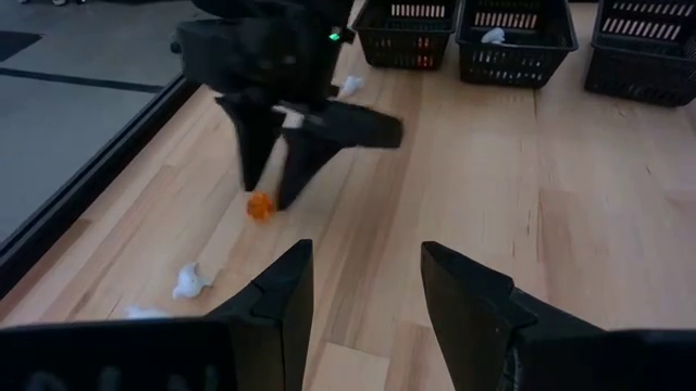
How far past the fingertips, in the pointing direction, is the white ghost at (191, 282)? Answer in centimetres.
Around 12.2 centimetres forward.
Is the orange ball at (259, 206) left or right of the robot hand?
It's left for the orange ball at (259, 206).
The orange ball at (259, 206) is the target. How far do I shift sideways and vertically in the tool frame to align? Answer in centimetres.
Move the gripper 8.6 centimetres left and 5.1 centimetres down.
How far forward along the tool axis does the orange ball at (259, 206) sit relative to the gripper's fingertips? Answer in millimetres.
About 177 millimetres, forward only.
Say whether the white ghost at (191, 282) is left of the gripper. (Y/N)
Y
